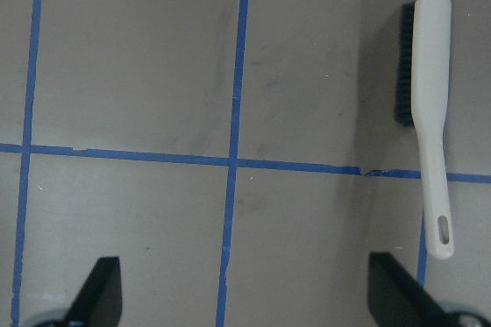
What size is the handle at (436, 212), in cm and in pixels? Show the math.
Real span ≈ 12.3 cm
Edges: (430, 137), (441, 259)
Apparent span = √((441 − 430)² + (259 − 137)²) = 122 px
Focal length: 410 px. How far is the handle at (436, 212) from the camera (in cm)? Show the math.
Distance = focal length × real span ÷ apparent span = 410 × 12.3 ÷ 122 = 41.3 cm
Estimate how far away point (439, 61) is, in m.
0.437
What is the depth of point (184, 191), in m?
0.484
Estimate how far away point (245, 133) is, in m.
0.485
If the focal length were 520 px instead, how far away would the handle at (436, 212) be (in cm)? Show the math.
Distance = focal length × real span ÷ apparent span = 520 × 12.3 ÷ 122 = 52.4 cm
